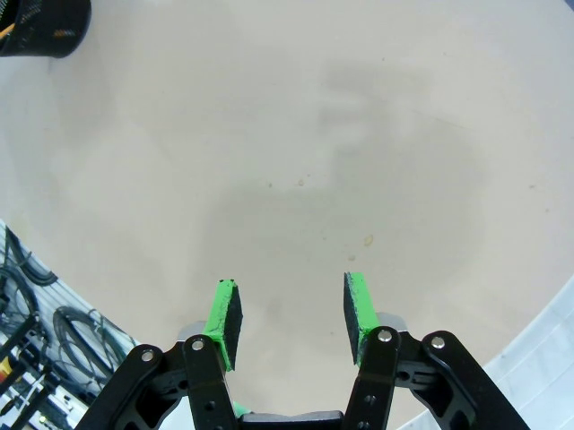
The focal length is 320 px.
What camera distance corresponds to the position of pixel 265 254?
0.308 metres

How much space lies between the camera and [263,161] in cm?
27.6

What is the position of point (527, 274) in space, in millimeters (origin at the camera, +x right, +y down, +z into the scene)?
(256, 57, 276)

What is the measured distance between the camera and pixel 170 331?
1.187 feet

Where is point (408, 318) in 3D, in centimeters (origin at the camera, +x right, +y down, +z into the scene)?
(12.6, 10.1, 31.3)

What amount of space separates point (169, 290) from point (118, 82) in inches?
8.90

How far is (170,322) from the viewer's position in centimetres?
35.7

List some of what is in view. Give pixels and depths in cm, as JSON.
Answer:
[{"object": "pen holder", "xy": [41, 27], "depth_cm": 19.0}]

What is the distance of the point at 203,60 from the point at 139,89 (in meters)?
0.069

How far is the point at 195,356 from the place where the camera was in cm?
10.6

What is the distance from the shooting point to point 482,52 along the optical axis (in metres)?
0.214

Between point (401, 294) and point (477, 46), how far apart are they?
24.3cm

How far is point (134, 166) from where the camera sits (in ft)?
0.961

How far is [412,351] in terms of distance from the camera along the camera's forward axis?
107 millimetres

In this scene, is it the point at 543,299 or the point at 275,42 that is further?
the point at 543,299

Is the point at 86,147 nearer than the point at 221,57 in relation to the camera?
No

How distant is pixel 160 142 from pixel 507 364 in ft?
3.338

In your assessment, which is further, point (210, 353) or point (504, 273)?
point (504, 273)
